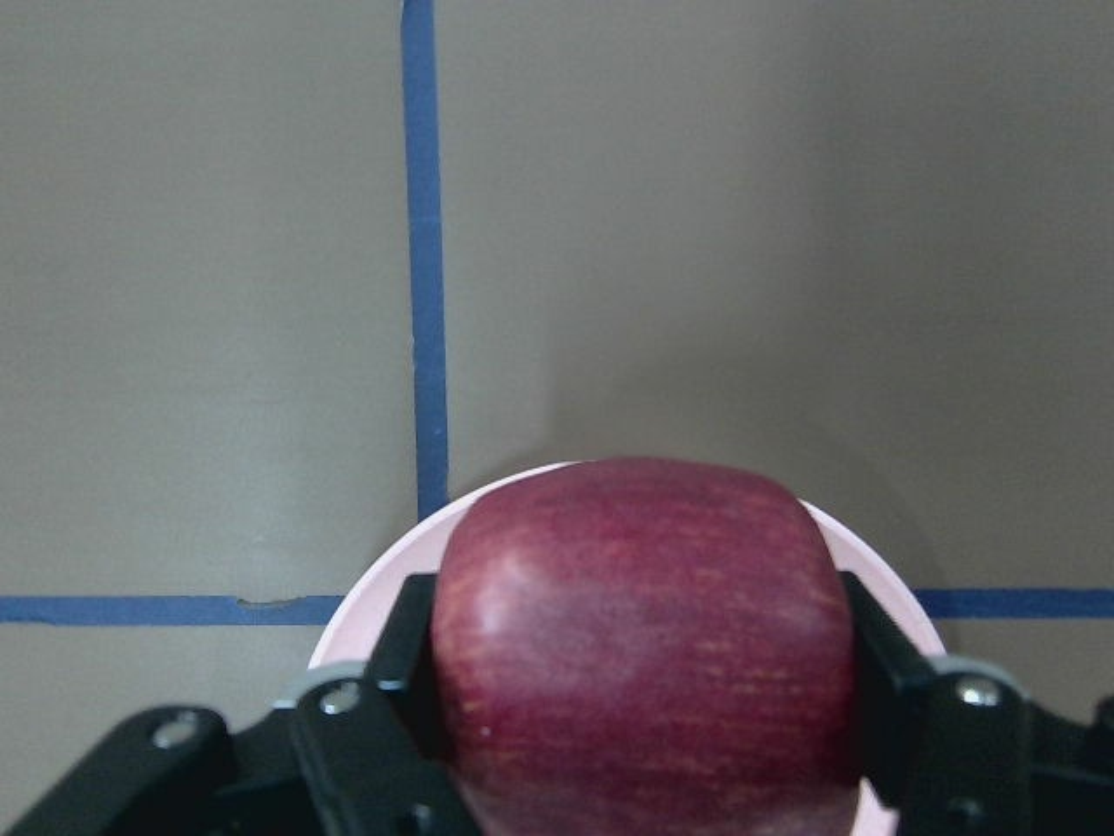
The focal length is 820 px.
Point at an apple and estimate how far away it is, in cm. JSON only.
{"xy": [644, 660], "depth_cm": 12.0}
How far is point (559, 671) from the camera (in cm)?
12.1
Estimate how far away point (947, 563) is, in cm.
25.6
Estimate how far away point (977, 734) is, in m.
0.097
